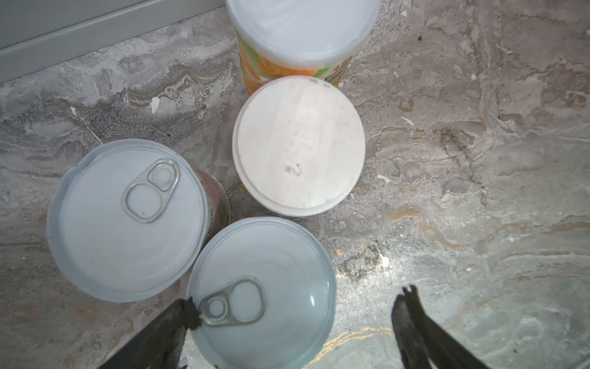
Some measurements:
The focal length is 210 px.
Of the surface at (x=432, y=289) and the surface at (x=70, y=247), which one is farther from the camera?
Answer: The surface at (x=432, y=289).
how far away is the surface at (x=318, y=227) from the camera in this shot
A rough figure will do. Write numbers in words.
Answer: One hundred seventy-one millimetres.
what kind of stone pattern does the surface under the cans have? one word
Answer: marbled
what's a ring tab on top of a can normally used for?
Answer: pulling the can open
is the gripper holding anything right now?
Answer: no, its jaws are open with nothing held between them.
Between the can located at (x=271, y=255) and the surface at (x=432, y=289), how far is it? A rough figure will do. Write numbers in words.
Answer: One hundred fifty-three millimetres.
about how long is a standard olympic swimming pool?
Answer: 50 metres
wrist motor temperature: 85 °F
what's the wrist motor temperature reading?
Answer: 85 °F
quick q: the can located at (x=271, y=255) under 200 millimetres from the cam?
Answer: Yes.
